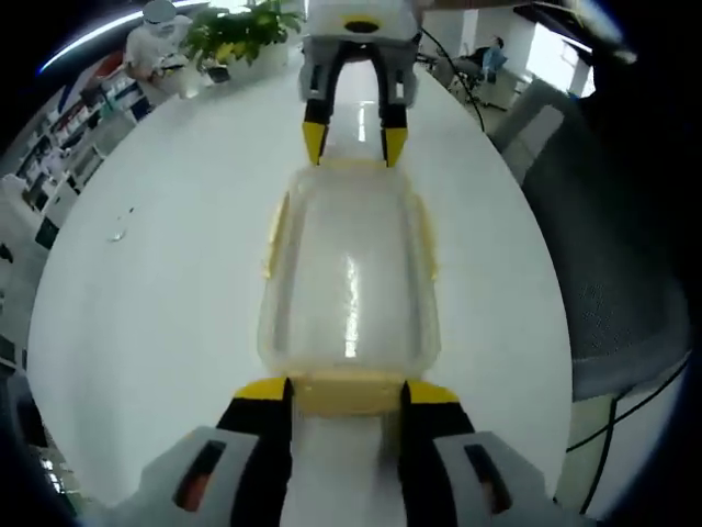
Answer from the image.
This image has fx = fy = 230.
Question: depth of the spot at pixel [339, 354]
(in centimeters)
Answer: 14.4 cm.

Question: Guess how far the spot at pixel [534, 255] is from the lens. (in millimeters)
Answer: 194 mm.

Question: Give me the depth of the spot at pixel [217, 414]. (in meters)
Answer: 0.132 m.

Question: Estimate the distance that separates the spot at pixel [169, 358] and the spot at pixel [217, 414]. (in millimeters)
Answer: 69 mm.

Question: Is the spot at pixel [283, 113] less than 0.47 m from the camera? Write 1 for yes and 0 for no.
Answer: 1

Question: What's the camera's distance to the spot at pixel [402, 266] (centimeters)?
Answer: 17.3 cm.

